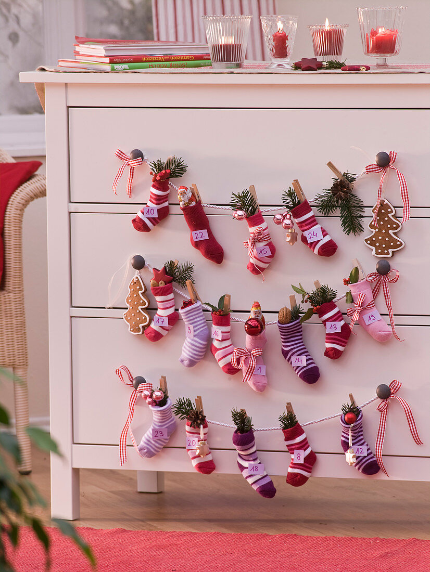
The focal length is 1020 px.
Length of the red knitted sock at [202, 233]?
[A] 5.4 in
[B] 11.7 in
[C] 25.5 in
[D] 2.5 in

A

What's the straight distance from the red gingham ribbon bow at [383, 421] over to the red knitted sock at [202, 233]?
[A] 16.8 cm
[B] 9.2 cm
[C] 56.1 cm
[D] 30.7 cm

C

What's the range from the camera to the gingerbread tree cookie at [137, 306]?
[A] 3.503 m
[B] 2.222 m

B

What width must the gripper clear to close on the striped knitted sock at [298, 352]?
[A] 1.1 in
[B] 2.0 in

B

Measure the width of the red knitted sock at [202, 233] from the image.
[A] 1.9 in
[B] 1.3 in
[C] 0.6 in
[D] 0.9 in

A

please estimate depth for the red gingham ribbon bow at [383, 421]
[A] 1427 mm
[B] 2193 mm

B

